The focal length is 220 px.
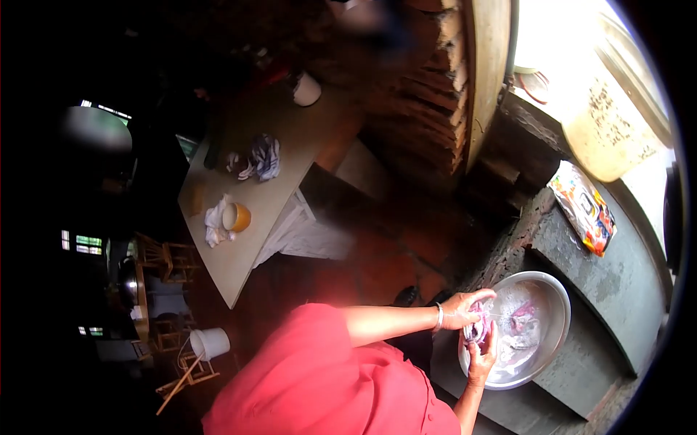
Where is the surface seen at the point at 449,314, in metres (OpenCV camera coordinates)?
(0.200, 0.178, 0.345)

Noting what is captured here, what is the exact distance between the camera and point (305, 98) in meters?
0.562

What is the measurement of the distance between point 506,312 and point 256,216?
786mm

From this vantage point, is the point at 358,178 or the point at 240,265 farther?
the point at 358,178

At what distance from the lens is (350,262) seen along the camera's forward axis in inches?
48.67

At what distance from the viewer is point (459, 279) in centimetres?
101.1

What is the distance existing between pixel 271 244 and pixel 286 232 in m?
0.065

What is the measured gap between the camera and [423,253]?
1068 mm

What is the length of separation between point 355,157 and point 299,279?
932 millimetres

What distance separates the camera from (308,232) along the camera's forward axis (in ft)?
2.868

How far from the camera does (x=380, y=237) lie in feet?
3.744

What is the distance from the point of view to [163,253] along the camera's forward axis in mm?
1527

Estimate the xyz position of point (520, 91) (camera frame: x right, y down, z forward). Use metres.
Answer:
(0.492, -0.344, 0.382)

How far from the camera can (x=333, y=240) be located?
1.114 m

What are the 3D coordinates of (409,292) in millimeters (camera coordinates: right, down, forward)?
(366, 395, 1095)

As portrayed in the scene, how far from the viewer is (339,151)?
0.702 meters

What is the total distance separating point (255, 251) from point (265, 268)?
966 millimetres

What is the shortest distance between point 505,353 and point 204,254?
1088 mm

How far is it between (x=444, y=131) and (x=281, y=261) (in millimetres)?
1305
